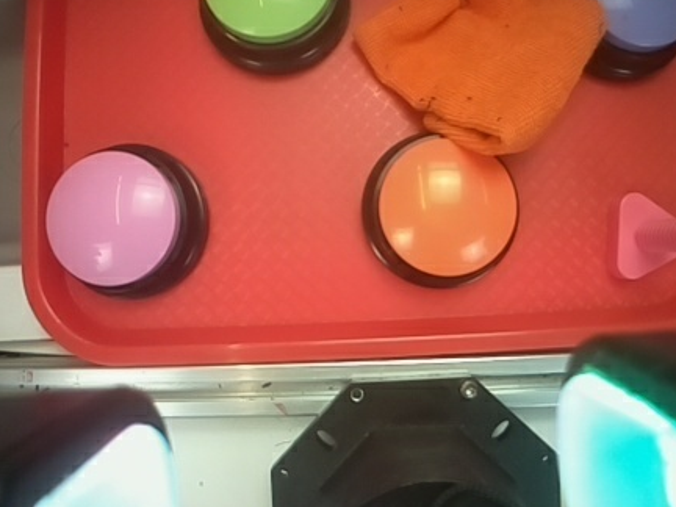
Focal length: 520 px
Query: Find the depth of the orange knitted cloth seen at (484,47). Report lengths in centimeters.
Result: Approx. 26.6 cm.
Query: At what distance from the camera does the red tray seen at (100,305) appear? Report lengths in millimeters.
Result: Approx. 298 mm.
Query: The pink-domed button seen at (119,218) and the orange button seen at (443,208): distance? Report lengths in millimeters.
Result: Approx. 164 mm.
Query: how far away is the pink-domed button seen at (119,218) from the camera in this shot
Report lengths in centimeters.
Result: Approx. 26.5 cm.
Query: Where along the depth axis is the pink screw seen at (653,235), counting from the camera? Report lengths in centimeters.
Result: Approx. 25.7 cm.
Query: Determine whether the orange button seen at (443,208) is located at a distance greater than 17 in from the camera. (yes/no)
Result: No.
